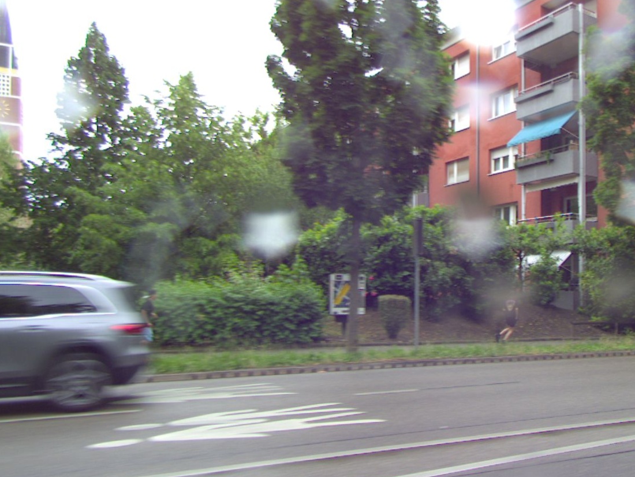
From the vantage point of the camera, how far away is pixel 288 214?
27.6m

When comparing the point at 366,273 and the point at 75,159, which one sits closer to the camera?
the point at 366,273

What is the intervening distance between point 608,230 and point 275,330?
11571 mm

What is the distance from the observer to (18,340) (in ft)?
23.2

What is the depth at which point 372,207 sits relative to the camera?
40.6 ft

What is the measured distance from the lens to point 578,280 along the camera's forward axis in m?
19.2

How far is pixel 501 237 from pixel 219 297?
909 cm

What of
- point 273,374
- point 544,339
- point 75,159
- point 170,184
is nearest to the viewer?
point 273,374

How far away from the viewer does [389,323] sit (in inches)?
611

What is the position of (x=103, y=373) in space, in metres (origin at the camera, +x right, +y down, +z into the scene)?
(-2.63, 1.61, 7.28)

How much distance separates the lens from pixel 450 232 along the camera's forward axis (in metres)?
18.0

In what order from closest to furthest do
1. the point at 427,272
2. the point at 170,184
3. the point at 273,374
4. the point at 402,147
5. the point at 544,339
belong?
the point at 273,374, the point at 402,147, the point at 544,339, the point at 427,272, the point at 170,184

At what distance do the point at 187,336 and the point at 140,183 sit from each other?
17227 millimetres

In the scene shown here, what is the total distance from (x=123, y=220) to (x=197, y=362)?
18594 mm

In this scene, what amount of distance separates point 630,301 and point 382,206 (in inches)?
430

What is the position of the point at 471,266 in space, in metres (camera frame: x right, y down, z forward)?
(4.92, 0.84, 17.75)

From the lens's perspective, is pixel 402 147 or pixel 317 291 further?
pixel 317 291

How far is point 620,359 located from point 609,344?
9.35ft

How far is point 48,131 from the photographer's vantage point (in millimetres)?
33859

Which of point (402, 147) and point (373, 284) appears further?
point (373, 284)

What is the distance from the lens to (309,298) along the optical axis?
14888mm

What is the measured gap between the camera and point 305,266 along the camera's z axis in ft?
61.2

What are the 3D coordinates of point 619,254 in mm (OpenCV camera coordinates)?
(9786, 485, 17499)
